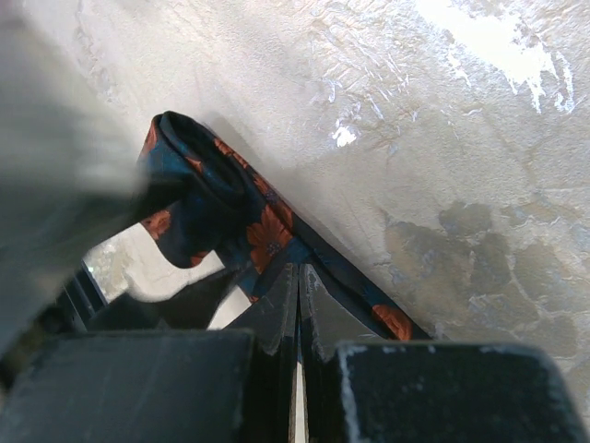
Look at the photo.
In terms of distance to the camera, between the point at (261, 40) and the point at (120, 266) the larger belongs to the point at (120, 266).
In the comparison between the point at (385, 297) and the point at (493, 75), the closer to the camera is the point at (493, 75).
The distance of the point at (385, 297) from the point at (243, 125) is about 12cm.
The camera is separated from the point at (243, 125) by 21cm.
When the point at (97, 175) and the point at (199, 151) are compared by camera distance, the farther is the point at (199, 151).
